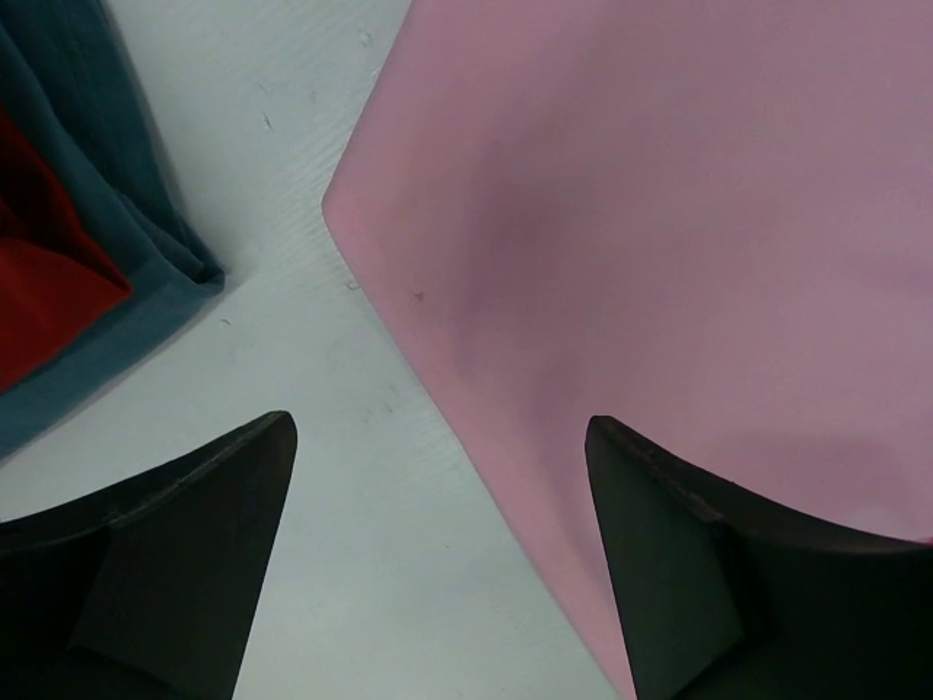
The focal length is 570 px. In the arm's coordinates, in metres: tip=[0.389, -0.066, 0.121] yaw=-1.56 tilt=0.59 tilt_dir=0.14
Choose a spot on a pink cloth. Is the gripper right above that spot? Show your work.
Pink cloth: at (646, 212)
Going straight down, the gripper lands at: (469, 328)
Error right in the image ≈ 0.070 m
Error up in the image ≈ 0.050 m
Image right, in the arm's axes = (cos(yaw), sin(yaw)) = (cos(-1.56), sin(-1.56)) = (0.011, -1.000)
Image up, in the arm's axes = (-sin(yaw), cos(yaw)) = (1.000, 0.011)
Move = error right * image right + error up * image up = 0.070 * (0.011, -1.000) + 0.050 * (1.000, 0.011) = (0.051, -0.069) m
New position = tip + move = (0.389, -0.066) + (0.051, -0.069) = (0.440, -0.135) m
Distance to move = sqrt(0.051^2 + (-0.069)^2) = 0.086 m
Lined up (within 0.02 m)? 0.086 >= 0.02, so no
